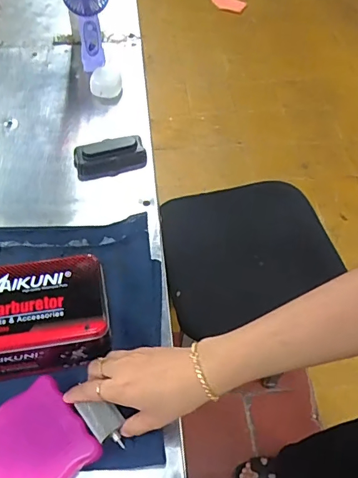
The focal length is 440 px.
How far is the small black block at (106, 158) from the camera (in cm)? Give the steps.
Endpoints: (74, 167), (145, 149)
Real span: about 11.2 cm
Span in pixels = sqrt((145 - 74)^2 + (167 - 149)^2) = 73 px
Distance = focal length * real span / span in pixels = 440 * 11.2 / 73 = 67.5 cm
